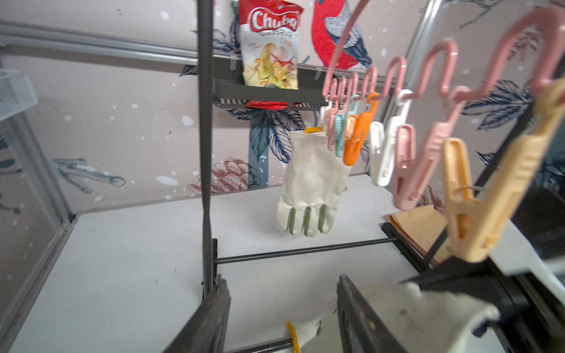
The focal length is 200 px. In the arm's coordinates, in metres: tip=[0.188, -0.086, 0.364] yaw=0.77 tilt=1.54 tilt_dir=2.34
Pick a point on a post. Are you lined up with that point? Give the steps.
Post: pixel (204, 146)
Where the gripper would land, going straight down: below the image
Offset right in the image ≈ -0.093 m
Offset up in the image ≈ 0.168 m
Image right, in the arm's axes = (cos(yaw), sin(yaw)) = (cos(0.77), sin(0.77)) = (0.718, 0.696)
Image up, in the arm's axes = (-sin(yaw), cos(yaw)) = (-0.696, 0.718)
Move = offset right × image right + offset up × image up = -0.093 × (0.718, 0.696) + 0.168 × (-0.696, 0.718) = (-0.184, 0.056) m
Goal = tip + move = (0.188, -0.086) + (-0.184, 0.056) = (0.004, -0.030) m
Length of the move = √((-0.184)² + 0.056²) = 0.192 m
Lined up (within 0.02 m)? 0.192 ≥ 0.02, so no
